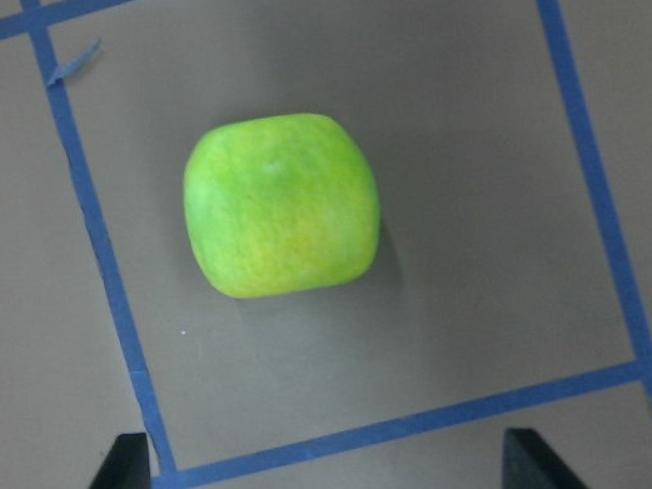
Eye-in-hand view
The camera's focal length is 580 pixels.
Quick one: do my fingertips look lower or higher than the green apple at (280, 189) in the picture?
lower
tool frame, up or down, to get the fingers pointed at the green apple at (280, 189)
up
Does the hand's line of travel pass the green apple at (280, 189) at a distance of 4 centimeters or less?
no
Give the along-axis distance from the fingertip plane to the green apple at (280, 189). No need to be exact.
8 centimeters
